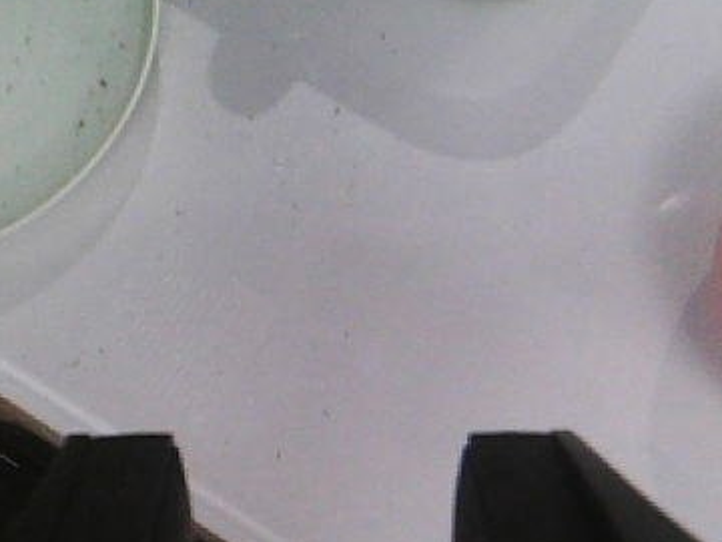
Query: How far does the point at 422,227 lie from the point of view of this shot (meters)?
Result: I'd estimate 0.342 meters.
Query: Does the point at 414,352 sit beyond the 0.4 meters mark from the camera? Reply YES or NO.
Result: NO
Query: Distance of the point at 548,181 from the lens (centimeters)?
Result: About 34.7 centimeters.
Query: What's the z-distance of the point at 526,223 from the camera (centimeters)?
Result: Roughly 34.3 centimeters from the viewpoint.
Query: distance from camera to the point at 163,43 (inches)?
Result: It's about 13.7 inches away.
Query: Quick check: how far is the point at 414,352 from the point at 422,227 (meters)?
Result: My estimate is 0.043 meters.
